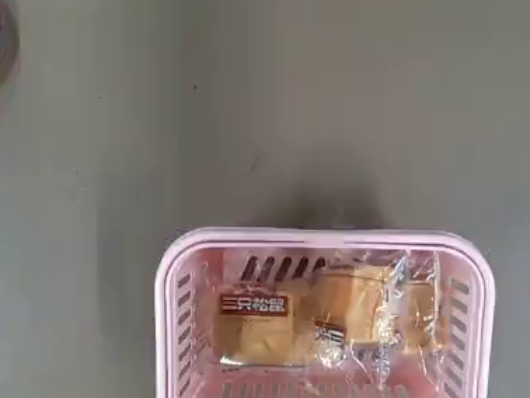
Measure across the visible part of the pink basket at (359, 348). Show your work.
Physical size ≈ 27.6 cm
Edge pixels: (157, 345), (488, 351)
Size in pixels = √((488 - 157)² + (351 - 345)²) = 331 px
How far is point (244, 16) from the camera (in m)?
0.56
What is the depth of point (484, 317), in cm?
44.5
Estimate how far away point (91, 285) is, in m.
0.60
